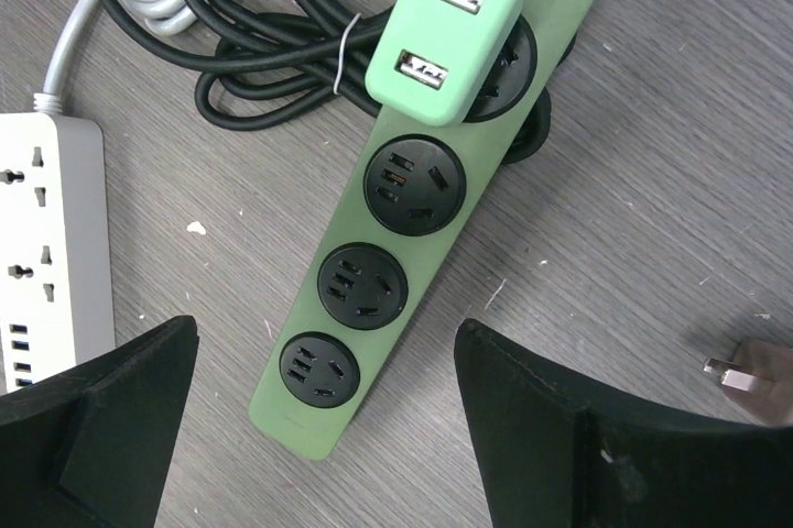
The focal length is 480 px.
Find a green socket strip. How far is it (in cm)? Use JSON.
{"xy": [328, 352], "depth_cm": 20.0}
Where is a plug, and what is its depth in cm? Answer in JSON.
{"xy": [445, 35], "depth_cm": 11.1}
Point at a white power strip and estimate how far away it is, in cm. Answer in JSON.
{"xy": [43, 149], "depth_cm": 23.1}
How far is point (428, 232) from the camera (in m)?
0.17
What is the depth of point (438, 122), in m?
0.12
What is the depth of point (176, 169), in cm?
24.8
